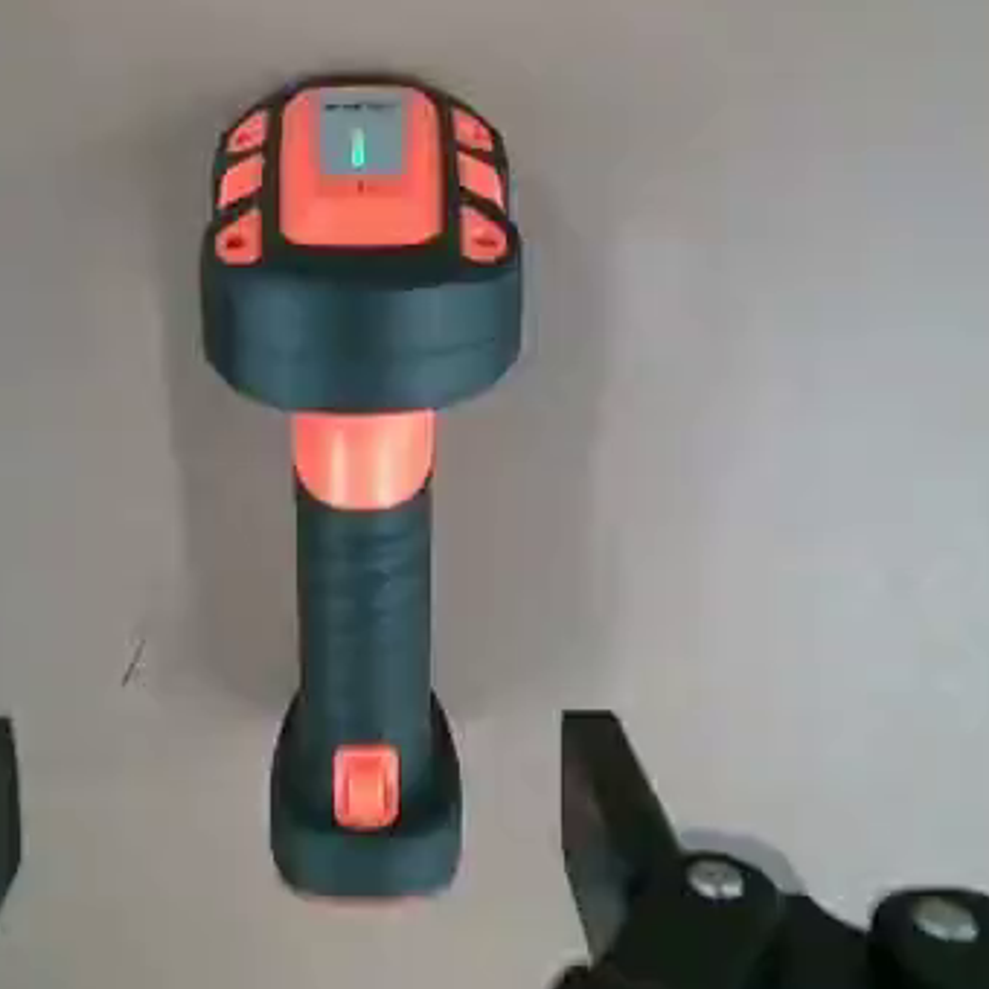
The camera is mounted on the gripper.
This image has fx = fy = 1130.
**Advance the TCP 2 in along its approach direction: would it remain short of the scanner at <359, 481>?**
yes

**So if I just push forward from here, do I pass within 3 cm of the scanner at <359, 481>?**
yes

